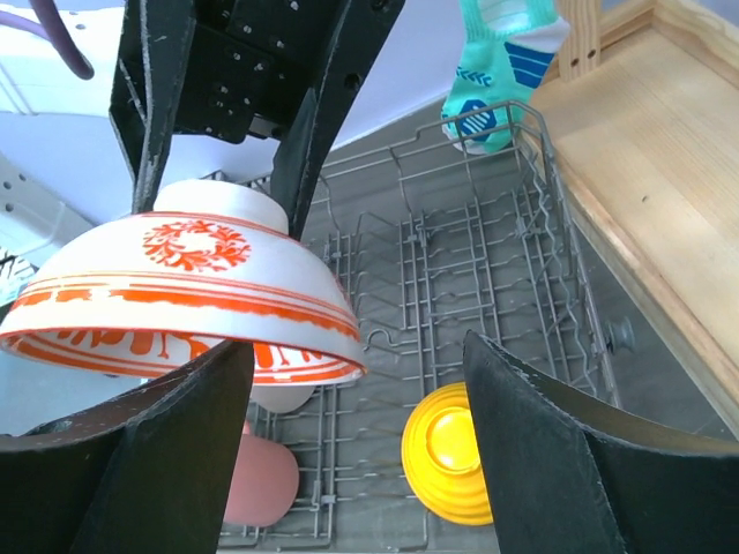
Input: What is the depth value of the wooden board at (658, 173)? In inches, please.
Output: About 19 inches.
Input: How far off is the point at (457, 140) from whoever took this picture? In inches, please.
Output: About 21 inches.
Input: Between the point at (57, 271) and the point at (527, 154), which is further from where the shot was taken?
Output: The point at (527, 154).
